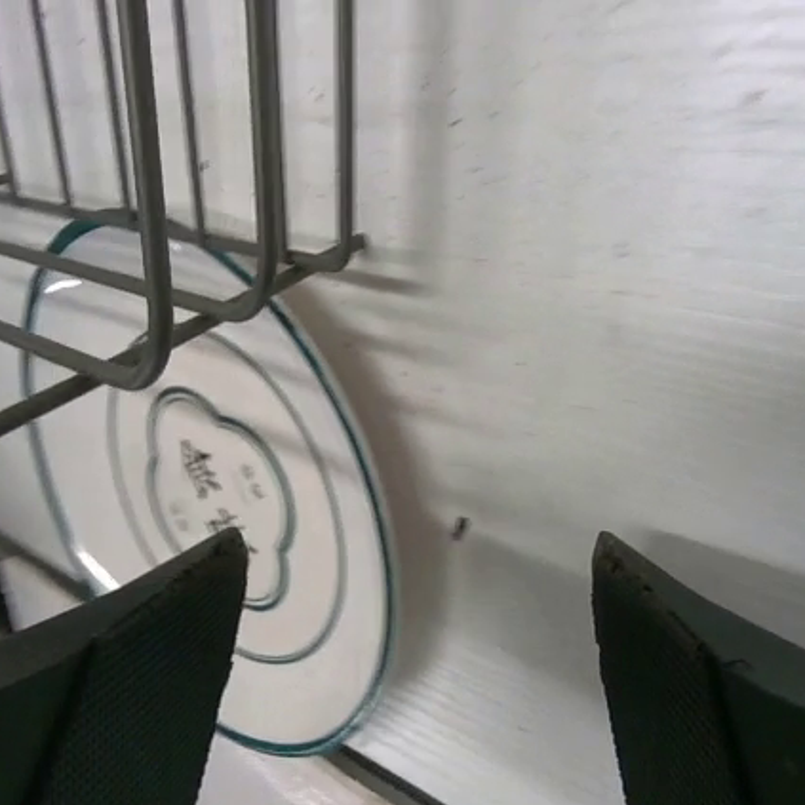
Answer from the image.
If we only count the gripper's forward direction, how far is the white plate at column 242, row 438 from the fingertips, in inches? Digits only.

2.8

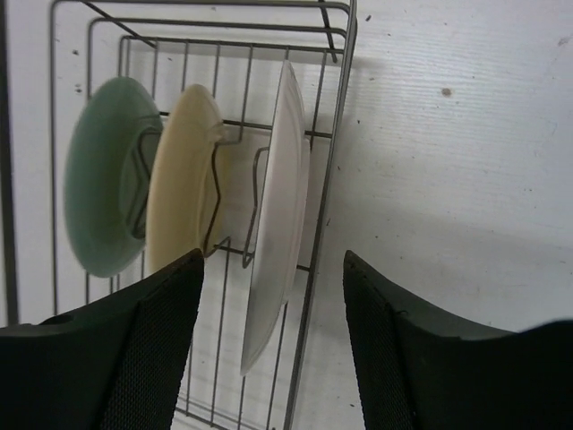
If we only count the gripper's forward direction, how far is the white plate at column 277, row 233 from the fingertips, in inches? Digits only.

0.4

